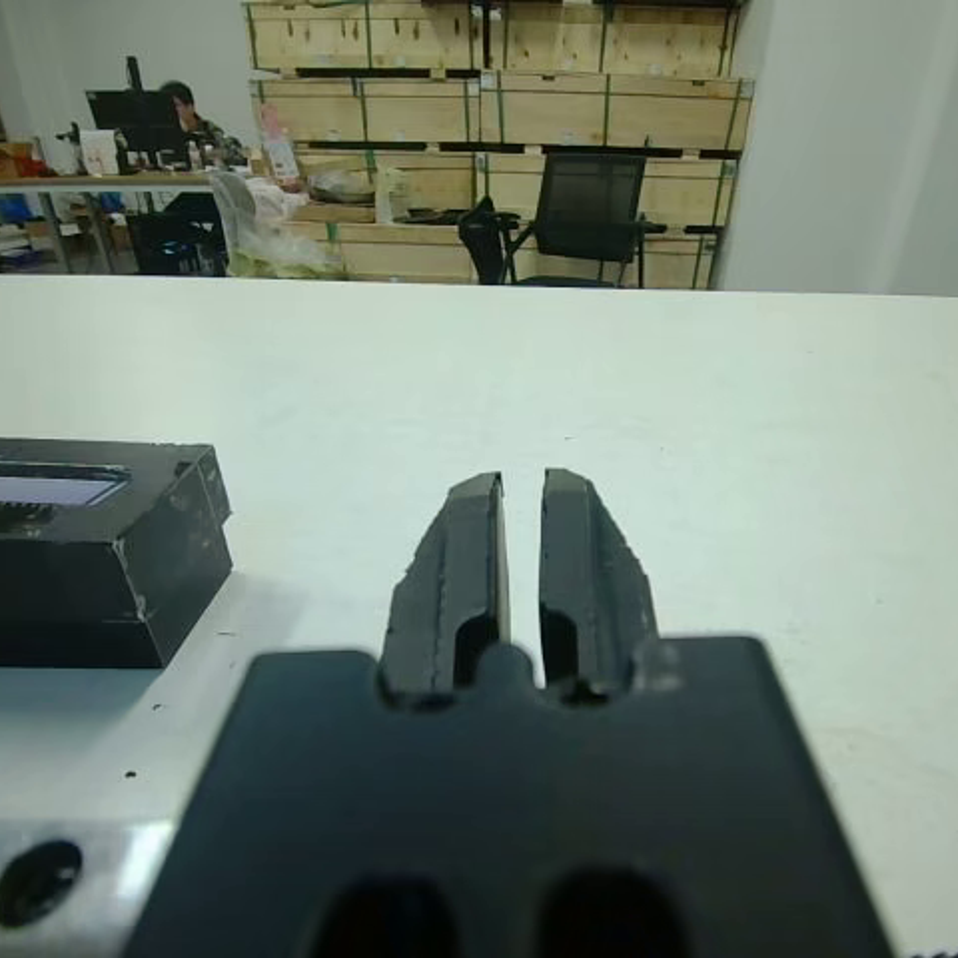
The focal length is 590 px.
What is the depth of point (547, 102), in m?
2.406
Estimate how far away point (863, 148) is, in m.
2.210
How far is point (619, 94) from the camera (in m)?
2.359
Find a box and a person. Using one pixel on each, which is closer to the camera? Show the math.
Box: pixel (42, 567), depth ≈ 14.8 cm
Person: pixel (178, 108), depth ≈ 353.7 cm
Compare the depths: 14.8 < 353.7
Closer: box
